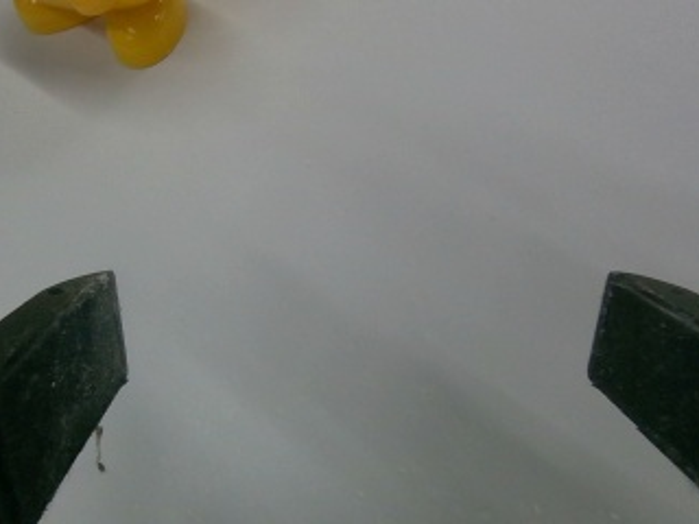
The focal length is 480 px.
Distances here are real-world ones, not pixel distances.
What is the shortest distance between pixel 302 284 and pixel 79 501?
0.283ft

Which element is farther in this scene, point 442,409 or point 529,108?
point 529,108

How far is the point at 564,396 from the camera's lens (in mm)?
130

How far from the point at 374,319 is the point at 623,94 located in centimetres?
12.5

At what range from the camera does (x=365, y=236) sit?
0.156 meters

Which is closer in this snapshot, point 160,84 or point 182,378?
point 182,378

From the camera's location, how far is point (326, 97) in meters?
0.188

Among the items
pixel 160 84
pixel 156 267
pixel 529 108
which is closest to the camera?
pixel 156 267

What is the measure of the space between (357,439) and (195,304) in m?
0.065

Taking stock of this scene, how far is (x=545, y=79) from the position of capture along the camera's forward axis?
0.184 m

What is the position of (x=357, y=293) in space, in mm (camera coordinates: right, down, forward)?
(2, 10, 147)

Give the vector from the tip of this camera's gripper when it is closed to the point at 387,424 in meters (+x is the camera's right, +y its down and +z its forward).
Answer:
(0.009, 0.037, 0.016)

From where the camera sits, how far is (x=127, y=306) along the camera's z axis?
0.492 ft

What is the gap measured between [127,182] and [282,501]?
0.125 metres

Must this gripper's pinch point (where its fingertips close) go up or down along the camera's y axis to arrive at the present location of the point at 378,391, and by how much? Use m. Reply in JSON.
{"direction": "down", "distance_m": 0.030}

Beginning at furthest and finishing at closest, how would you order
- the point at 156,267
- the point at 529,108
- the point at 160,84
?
the point at 160,84
the point at 529,108
the point at 156,267

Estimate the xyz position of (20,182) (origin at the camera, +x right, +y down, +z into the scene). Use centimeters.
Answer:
(-13.0, -3.1, 17.8)

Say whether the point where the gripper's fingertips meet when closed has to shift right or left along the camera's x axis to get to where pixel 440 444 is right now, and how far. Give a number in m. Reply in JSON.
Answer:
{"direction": "right", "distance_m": 0.022}

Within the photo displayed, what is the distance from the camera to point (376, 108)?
0.183 meters

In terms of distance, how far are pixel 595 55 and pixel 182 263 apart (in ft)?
0.567

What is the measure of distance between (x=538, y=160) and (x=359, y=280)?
7.6cm

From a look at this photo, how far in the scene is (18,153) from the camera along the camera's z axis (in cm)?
18.6

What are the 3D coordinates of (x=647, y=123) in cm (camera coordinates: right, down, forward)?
(10.3, -4.8, 17.0)

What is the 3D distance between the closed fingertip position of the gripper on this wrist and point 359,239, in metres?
0.046

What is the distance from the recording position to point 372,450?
126 millimetres

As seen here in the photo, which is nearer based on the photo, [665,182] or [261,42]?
[665,182]

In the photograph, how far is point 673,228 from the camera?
0.151 m
